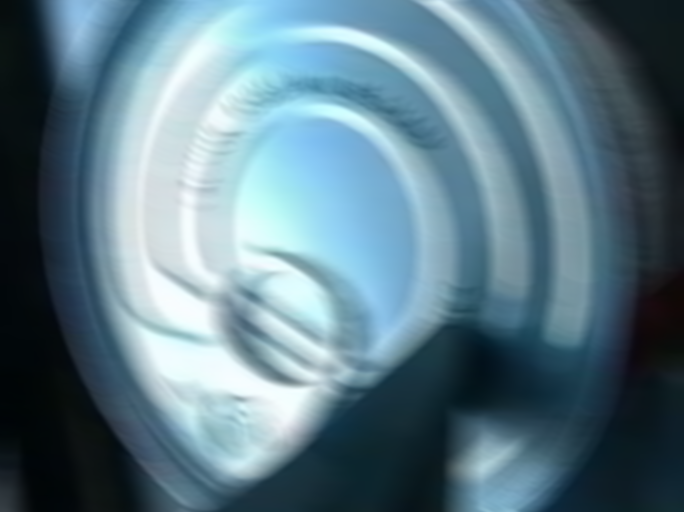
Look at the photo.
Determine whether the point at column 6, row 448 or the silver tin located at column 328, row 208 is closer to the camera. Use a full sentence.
The silver tin located at column 328, row 208 is closer to the camera.
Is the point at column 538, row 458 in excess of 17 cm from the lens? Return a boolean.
false
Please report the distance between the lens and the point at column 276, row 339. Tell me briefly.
I'd estimate 12.0 cm.
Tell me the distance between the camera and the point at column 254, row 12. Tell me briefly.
Depth: 11.5 cm.
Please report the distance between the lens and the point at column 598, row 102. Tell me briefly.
Roughly 9.6 cm from the viewpoint.
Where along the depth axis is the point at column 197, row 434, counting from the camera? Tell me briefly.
It's about 13.0 cm away.
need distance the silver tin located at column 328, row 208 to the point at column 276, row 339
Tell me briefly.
Straight line: 2.0 cm.
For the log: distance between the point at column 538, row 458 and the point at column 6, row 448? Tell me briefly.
~12.7 cm
